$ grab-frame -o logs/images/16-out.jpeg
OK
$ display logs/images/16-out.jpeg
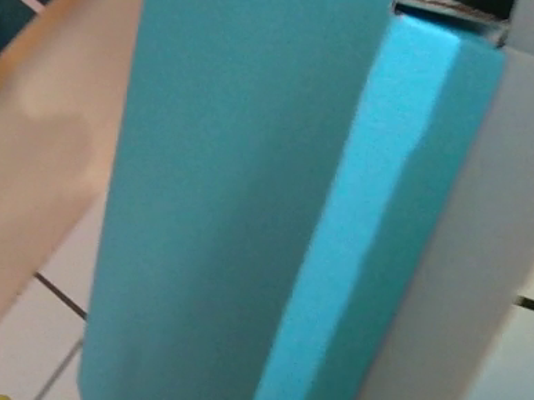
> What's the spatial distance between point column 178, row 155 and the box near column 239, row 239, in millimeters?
44
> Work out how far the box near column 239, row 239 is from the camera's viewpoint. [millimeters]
131
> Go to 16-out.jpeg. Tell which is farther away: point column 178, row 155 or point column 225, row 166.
point column 178, row 155
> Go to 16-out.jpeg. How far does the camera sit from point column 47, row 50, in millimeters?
367
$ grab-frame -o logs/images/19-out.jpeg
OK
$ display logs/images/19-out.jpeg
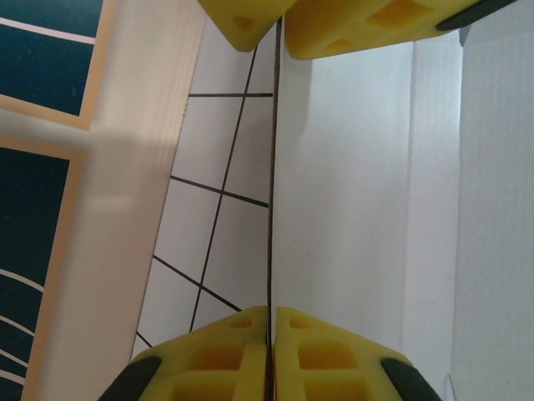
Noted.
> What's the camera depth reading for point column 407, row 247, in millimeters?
221
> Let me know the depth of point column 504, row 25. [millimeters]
192
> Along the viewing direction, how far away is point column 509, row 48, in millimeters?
191
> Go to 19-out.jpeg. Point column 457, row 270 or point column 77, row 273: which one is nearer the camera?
point column 457, row 270
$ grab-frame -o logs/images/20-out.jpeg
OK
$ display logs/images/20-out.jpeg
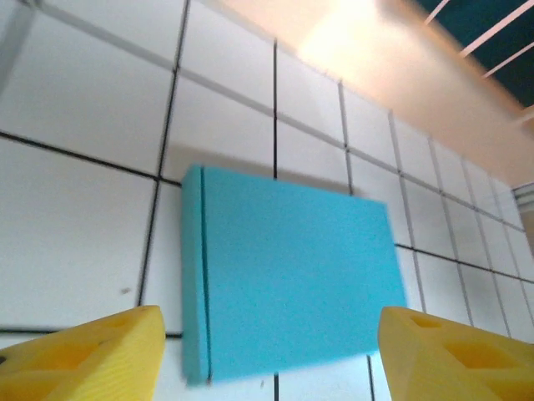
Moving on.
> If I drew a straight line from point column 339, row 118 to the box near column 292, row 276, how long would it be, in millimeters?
225
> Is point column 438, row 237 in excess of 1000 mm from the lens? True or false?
False.
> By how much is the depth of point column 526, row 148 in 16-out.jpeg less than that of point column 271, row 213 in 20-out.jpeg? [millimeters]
149
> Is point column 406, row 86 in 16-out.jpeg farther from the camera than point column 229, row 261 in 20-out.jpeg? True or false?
False.
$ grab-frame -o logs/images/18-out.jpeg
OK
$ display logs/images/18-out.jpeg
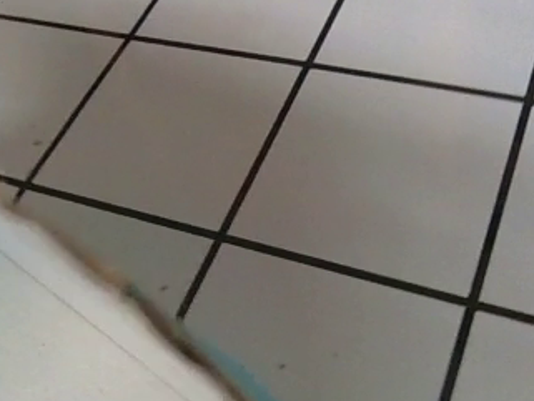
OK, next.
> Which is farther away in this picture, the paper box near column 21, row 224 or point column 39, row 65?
point column 39, row 65
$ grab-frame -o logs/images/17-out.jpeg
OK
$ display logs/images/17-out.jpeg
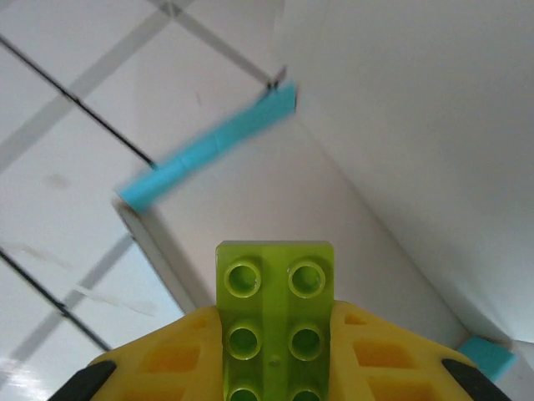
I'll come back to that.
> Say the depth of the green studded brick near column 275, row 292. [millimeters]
83
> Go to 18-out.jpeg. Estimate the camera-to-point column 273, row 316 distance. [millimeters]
239
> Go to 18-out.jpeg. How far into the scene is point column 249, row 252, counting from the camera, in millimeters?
257
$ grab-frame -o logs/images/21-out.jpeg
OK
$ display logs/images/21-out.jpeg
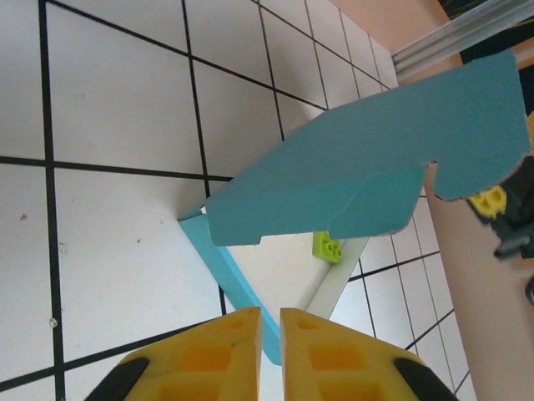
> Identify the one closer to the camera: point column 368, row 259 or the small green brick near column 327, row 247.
small green brick near column 327, row 247
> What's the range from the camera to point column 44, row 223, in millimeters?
162
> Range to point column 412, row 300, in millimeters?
450
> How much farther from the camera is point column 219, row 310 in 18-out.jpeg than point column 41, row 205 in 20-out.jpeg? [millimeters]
63
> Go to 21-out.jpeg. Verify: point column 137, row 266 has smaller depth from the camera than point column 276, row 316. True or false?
True.
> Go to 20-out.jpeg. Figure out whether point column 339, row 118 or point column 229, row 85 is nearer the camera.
point column 229, row 85
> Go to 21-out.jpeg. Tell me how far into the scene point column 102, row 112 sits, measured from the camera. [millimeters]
197
